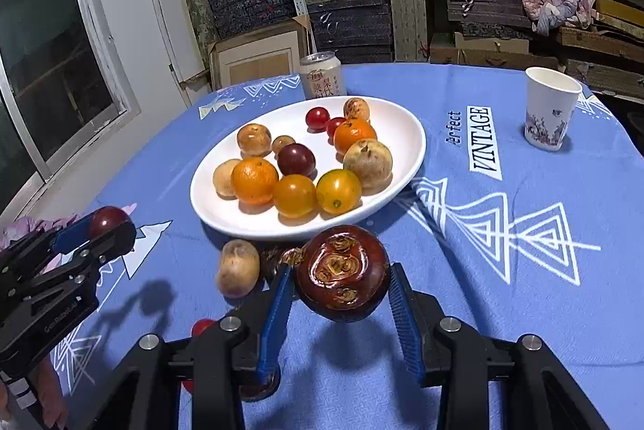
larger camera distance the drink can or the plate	the drink can
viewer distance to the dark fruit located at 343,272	4 inches
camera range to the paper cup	9 inches
